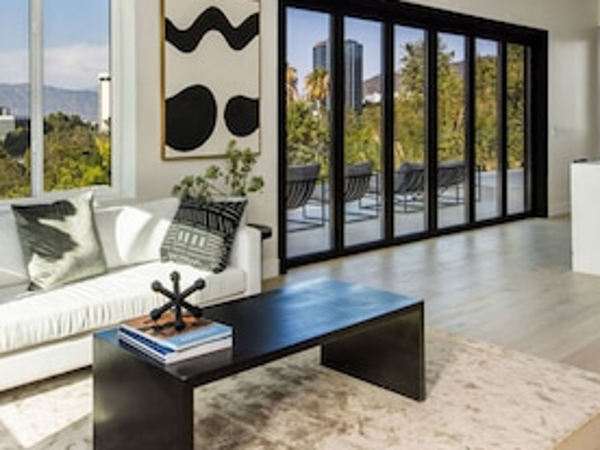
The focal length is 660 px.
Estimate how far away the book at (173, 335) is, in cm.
238.7
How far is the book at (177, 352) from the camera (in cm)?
232.8
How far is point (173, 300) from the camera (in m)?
2.432
